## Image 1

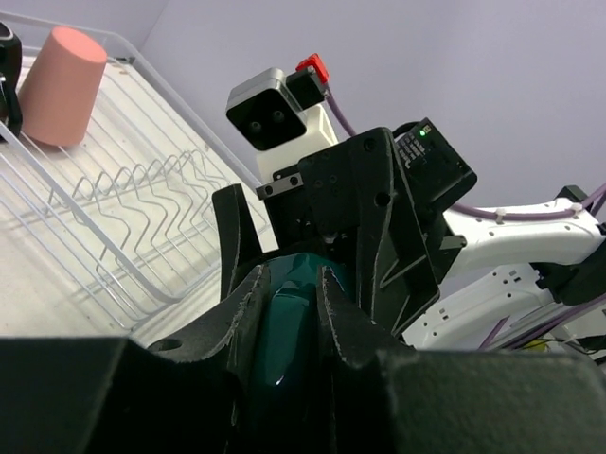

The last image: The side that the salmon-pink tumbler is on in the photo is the left.
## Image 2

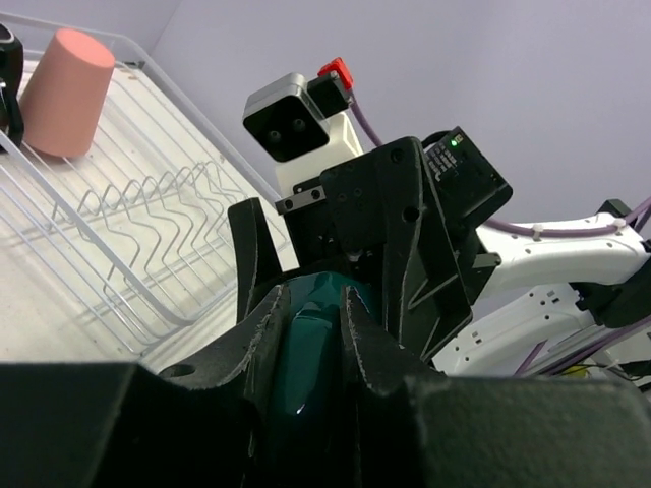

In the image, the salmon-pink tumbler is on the left.
